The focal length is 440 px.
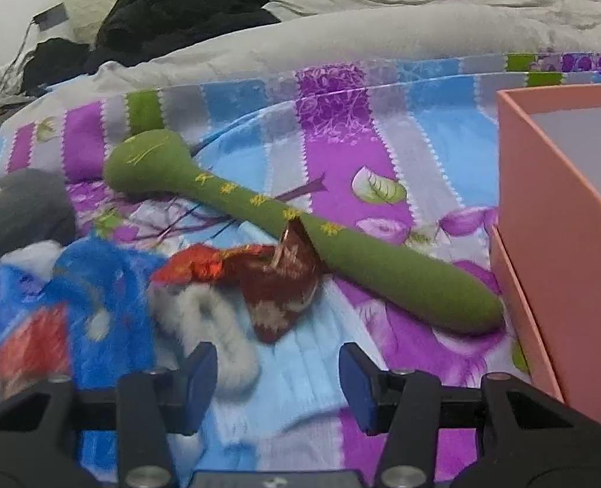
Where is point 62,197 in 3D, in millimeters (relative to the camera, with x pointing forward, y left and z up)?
(346, 211, 43)

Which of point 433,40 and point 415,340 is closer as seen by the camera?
point 415,340

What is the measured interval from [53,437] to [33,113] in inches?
27.09

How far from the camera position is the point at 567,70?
0.441m

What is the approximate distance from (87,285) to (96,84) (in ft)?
1.517

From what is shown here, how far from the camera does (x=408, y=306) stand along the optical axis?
0.246 metres

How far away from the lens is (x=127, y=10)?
2.688 ft

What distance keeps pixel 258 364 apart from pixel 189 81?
401mm

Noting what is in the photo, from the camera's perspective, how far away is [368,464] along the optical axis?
183 mm

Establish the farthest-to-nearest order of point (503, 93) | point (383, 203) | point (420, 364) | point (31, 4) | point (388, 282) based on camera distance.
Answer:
point (31, 4)
point (383, 203)
point (388, 282)
point (420, 364)
point (503, 93)

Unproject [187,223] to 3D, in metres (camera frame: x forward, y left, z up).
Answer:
(0.375, 0.099, 0.018)

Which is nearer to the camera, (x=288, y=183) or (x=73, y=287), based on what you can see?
(x=73, y=287)

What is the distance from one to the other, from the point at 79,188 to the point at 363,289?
0.403m

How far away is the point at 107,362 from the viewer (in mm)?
198

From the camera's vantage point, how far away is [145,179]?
425 mm

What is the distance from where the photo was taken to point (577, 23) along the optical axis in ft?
1.724

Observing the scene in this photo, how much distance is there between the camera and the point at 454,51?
46.2 centimetres

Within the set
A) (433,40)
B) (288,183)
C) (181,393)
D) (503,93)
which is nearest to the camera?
(181,393)

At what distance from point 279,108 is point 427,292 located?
291mm

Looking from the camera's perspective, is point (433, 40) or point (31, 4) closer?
point (433, 40)

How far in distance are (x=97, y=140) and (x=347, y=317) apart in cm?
42.5

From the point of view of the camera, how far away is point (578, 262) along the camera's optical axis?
134mm

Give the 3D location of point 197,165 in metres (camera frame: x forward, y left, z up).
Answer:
(0.412, 0.099, 0.077)
